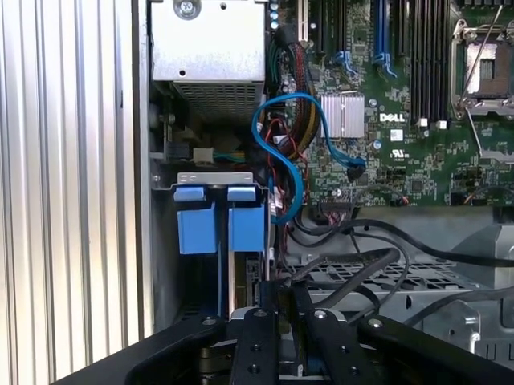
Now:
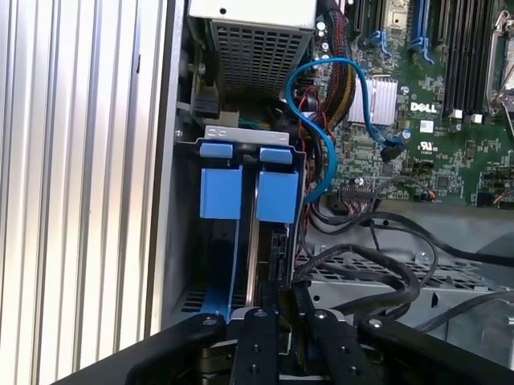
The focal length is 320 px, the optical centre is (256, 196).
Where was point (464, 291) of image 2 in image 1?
[435, 291]
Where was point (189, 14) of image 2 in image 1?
[153, 78]
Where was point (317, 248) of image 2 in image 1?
[304, 257]
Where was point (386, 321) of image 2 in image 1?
on the gripper
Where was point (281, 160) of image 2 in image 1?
[246, 199]
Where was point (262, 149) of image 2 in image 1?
[229, 189]
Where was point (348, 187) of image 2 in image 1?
[327, 199]
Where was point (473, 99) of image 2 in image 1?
[438, 106]
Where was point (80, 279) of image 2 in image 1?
[86, 305]
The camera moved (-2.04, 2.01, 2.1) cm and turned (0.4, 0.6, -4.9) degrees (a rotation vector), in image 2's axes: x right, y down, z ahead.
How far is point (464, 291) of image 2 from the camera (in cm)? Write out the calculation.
Match in image 1: (435, 291)
Lens distortion: small
With the camera's turn undone = (435, 291) rotated by (-0.4, -0.6, 4.9) degrees = (422, 308)
Parallax in x = 422 - 464 = -42 px
Pixels from centre = 422 - 256 = 166 px
Depth = (focal length * move right - pixels from centre * move ahead) / parallax = (320 * (-2.04) - 166 * 2.1) / (-42) = (-652.8 - 348.6) / (-42) = -1001.4 / (-42) = 23.8 cm
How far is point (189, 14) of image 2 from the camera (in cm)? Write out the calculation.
Match in image 1: (153, 78)
Lens distortion: small
With the camera's turn undone = (153, 78) rotated by (-0.4, -0.6, 4.9) degrees = (160, 72)
Parallax in y = 72 - 14 = 58 px
Pixels from centre = 72 - 196 = -124 px
Depth = (focal length * move down - pixels from centre * move ahead) / parallax = (320 * 2.01 - (-124) * 2.1) / 58 = (643.2 - (-260.4)) / 58 = 903.6 / 58 = 15.6 cm
